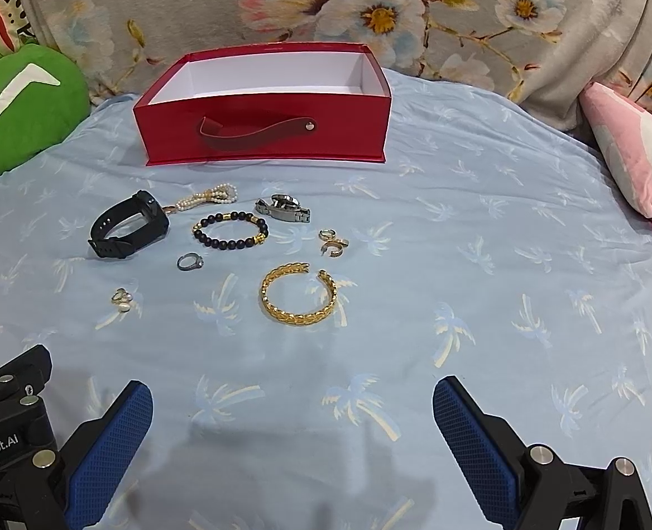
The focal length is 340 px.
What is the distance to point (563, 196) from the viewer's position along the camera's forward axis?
1.444 feet

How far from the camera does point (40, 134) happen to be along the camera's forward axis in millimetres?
483

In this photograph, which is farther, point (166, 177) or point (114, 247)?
point (166, 177)

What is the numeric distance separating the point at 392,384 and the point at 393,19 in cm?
63.3

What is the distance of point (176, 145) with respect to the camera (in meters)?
0.407

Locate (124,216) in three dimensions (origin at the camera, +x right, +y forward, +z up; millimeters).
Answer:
(-208, 317, 54)

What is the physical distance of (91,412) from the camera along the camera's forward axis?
183 millimetres

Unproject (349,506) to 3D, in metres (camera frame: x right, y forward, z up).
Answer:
(0.017, 0.161, -0.135)

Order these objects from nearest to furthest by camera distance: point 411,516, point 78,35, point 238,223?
point 411,516, point 238,223, point 78,35

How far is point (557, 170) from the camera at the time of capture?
497mm

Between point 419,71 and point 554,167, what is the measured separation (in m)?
0.335

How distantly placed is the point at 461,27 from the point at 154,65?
2.033ft

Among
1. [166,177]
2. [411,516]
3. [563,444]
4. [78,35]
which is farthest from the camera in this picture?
[78,35]

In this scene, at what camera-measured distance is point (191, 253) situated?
11.76 inches

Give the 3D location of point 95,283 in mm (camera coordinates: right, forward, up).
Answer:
(-208, 264, -14)

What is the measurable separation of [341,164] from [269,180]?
0.314 ft

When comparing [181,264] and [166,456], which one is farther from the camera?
[181,264]

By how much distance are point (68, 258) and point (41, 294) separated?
51 mm

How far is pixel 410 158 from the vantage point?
17.79 inches

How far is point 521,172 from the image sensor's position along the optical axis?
47.2cm

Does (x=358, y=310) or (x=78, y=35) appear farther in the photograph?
(x=78, y=35)

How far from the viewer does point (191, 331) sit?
9.43 inches

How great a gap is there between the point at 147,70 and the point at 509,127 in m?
0.734
